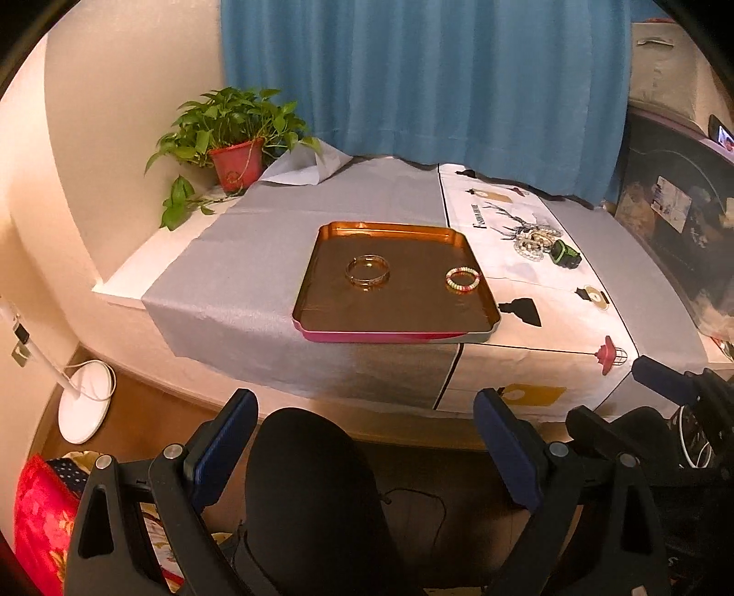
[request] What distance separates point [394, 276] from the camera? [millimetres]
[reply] 403
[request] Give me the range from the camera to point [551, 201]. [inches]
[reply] 27.0
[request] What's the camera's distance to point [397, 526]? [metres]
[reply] 0.553
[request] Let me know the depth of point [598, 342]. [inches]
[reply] 12.1
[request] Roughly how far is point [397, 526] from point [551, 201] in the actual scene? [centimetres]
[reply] 101.3
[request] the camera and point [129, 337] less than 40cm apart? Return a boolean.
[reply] False
